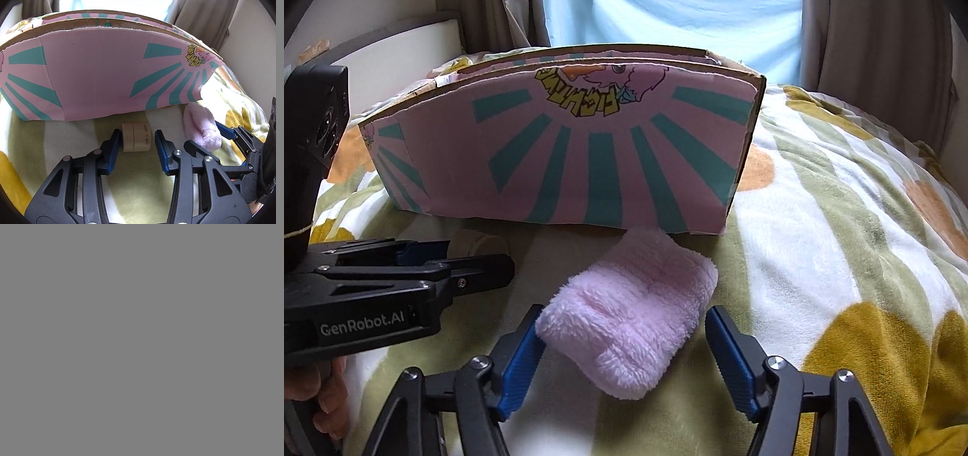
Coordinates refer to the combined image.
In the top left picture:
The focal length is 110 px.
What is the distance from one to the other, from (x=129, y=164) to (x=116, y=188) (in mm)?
33

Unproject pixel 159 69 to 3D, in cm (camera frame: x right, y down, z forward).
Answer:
(2.0, -3.5, 9.9)

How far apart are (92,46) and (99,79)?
0.031 metres

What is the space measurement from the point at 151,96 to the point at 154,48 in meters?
0.064

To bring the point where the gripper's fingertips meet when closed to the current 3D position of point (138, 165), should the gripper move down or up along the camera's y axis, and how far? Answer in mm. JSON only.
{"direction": "down", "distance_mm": 34}

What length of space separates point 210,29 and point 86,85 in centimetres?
136.2

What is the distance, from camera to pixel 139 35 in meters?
0.062

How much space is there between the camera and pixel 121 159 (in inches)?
4.21

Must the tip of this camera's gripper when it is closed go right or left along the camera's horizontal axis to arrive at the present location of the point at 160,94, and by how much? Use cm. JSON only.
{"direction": "right", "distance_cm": 2.9}

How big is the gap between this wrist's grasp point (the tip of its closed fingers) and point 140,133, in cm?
2.4

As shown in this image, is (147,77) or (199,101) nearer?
(147,77)

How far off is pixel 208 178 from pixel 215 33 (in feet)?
4.716

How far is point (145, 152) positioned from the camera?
120 millimetres

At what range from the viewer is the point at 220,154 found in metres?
0.130

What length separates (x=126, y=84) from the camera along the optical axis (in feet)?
0.328

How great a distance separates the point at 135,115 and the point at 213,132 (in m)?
0.107

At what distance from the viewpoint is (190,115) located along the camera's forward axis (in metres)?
0.147

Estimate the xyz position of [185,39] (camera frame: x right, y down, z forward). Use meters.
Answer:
(0.044, -0.062, 0.078)

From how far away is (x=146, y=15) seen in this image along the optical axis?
0.754 meters

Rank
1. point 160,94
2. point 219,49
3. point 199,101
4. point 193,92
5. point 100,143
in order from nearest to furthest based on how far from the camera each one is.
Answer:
point 100,143
point 160,94
point 193,92
point 199,101
point 219,49

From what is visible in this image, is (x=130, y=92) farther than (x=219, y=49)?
No

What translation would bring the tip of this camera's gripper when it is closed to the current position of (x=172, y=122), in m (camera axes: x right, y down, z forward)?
(0.051, -0.009, 0.023)

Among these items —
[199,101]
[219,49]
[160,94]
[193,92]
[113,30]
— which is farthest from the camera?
[219,49]

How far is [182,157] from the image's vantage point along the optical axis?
2.77 inches

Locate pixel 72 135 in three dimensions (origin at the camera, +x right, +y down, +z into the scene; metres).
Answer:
(-0.076, 0.035, 0.101)

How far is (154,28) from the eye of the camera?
63mm
